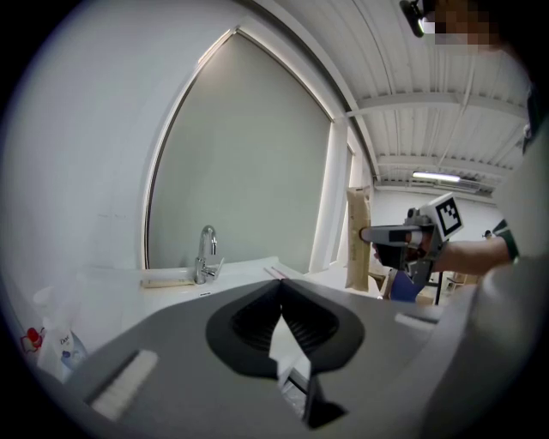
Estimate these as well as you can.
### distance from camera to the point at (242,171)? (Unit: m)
0.757 m

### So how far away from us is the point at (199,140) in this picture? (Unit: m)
0.553 m

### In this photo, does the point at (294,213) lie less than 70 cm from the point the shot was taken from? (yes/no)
No

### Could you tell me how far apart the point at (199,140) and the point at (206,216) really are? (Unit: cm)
40.8 cm

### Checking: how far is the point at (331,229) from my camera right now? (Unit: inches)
58.2 in

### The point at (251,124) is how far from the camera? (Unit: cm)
73.9 cm

